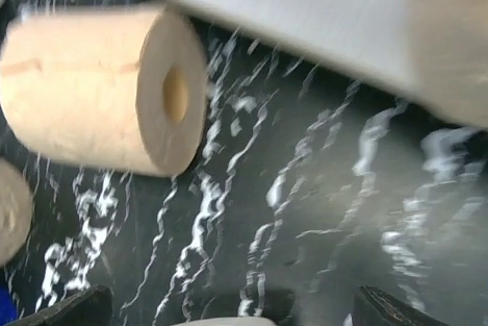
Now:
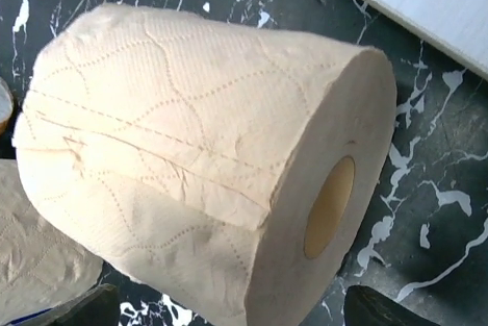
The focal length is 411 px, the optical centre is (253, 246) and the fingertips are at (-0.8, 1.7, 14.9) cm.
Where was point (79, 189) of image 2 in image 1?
[40, 84]
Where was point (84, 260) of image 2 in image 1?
[17, 214]
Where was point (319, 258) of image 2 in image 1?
[177, 127]
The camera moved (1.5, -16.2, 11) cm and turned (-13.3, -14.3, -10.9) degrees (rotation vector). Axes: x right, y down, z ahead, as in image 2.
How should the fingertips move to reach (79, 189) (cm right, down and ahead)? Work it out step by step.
In image 1: (40, 84)
Lens distortion: small
Corrected for the turn = (40, 84) rotated by (13.3, 14.3, 10.9) degrees = (182, -50)
Shift in y = -50 - 189 = -239 px
Pixels from centre = -50 - 246 = -296 px
Depth = (focal length * move down - pixels from centre * move ahead) / shift = (411 * (-16.2) - (-296) * 11) / (-239) = (-6658.2 - (-3256)) / (-239) = -3402.2 / (-239) = 14.2 cm
Right of the camera = (x - centre x) * depth / focal length = (79 - 253) * 14.2 / 411 = -6.0 cm
Down from the camera = (y - centre y) * depth / focal length = (189 - 246) * 14.2 / 411 = -2.0 cm
Offset = (right, down, depth) - fingertips = (-6.0, -2.0, 14.2) - (-0.8, 1.7, 14.9) = (-5.2, -3.7, -0.7) cm
Between the fingers? no
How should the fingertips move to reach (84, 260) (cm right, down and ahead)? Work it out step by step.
In image 1: (17, 214)
Lens distortion: small
Corrected for the turn = (17, 214) rotated by (13.3, 14.3, 10.9) degrees = (148, 89)
Shift in y = 89 - 260 = -171 px
Pixels from centre = 89 - 246 = -157 px
Depth = (focal length * move down - pixels from centre * move ahead) / shift = (411 * (-16.2) - (-157) * 11) / (-171) = (-6658.2 - (-1727)) / (-171) = -4931.2 / (-171) = 28.8 cm
Right of the camera = (x - centre x) * depth / focal length = (84 - 253) * 28.8 / 411 = -11.8 cm
Down from the camera = (y - centre y) * depth / focal length = (260 - 246) * 28.8 / 411 = 1.0 cm
Offset = (right, down, depth) - fingertips = (-11.8, 1.0, 28.8) - (-0.8, 1.7, 14.9) = (-11.0, -0.7, 13.9) cm
Between the fingers? no
